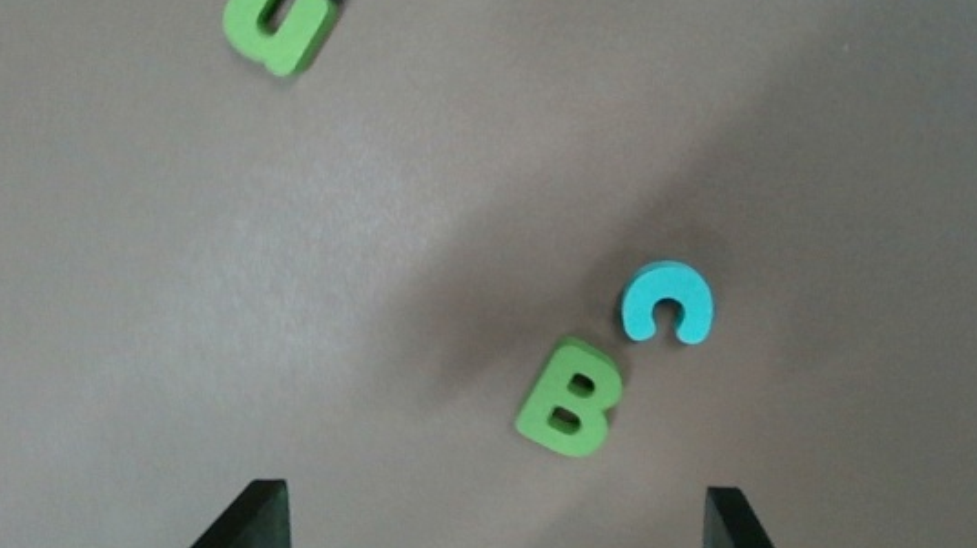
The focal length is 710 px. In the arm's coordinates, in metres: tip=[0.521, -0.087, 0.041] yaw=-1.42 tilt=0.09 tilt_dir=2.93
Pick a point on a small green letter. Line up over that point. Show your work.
Small green letter: pixel (575, 392)
Spot straight below the gripper: (511, 436)
Offset right in the image: about 0.019 m
Offset up in the image: about 0.016 m
Image right, in the arm's axes = (cos(yaw), sin(yaw)) = (cos(-1.42), sin(-1.42)) = (0.150, -0.989)
Image up, in the arm's axes = (-sin(yaw), cos(yaw)) = (0.989, 0.150)
Move = offset right * image right + offset up * image up = 0.019 * (0.150, -0.989) + 0.016 * (0.989, 0.150) = (0.019, -0.016) m
Target = tip + move = (0.521, -0.087) + (0.019, -0.016) = (0.540, -0.103) m
Length of the move = sqrt(0.019^2 + (-0.016)^2) = 0.025 m
Lined up before moving (within 0.02 m)? 0.025 >= 0.02, so no
